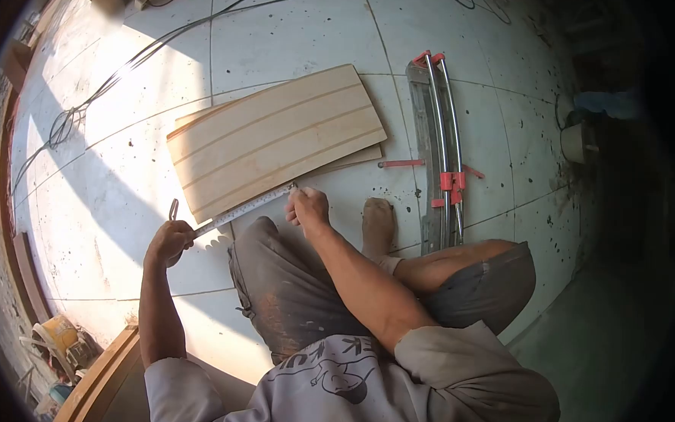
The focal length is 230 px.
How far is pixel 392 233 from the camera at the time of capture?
61.1 cm

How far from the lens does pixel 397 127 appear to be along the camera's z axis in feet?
1.999

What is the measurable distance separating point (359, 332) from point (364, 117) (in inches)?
18.70

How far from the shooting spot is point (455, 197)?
1.895 ft

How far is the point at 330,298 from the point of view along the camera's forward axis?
0.415 m

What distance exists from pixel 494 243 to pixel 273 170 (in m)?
0.462

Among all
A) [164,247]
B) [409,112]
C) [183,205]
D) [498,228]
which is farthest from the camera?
[498,228]

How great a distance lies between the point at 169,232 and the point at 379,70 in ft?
2.213

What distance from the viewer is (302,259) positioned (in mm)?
438

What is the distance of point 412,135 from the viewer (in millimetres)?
619

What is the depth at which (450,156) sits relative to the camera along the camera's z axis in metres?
0.661

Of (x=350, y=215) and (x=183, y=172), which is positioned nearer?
(x=183, y=172)

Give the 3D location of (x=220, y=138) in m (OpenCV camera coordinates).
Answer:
(-0.261, -0.162, 0.458)

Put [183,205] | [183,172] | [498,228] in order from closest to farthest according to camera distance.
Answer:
[183,172] → [183,205] → [498,228]

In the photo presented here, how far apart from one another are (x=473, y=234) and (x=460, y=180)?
0.261 m

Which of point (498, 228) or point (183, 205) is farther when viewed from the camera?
point (498, 228)

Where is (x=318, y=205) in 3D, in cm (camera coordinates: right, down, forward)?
(-3.4, -1.0, 42.8)

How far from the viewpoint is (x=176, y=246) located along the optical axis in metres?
0.368

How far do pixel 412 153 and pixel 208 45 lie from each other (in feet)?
2.195

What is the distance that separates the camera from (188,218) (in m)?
0.514

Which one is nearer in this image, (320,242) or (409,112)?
(320,242)

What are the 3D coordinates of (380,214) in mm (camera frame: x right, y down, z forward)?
(106, 10, 576)

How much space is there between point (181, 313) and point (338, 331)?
0.473 meters
